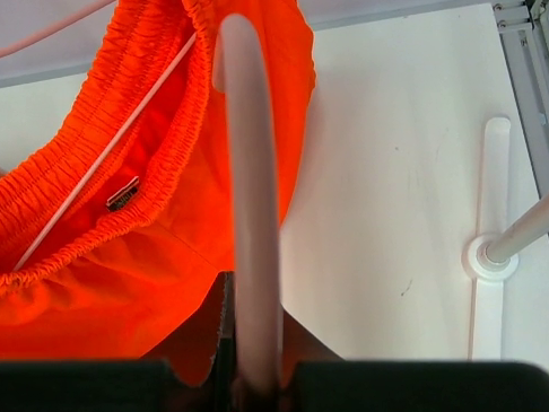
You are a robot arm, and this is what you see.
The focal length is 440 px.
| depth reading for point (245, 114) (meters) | 0.073 |
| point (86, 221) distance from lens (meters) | 0.325 |
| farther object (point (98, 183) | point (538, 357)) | point (538, 357) |
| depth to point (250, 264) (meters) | 0.075 |
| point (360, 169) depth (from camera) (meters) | 0.614 |
